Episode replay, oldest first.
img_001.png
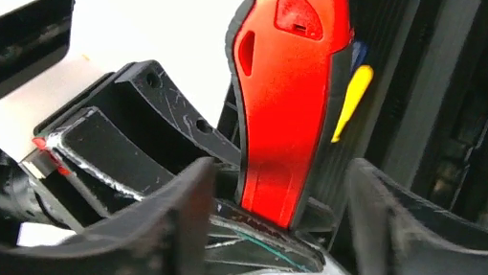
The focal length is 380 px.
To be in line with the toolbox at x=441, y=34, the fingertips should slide 134 mm right.
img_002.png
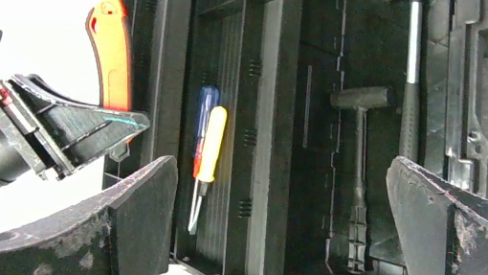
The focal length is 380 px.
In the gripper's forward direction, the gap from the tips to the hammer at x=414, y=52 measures 213 mm.
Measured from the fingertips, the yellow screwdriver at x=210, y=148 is 267 mm away.
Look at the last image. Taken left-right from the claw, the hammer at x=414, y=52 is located 135 mm right.
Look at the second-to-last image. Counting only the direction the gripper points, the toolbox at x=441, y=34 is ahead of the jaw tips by 172 mm.
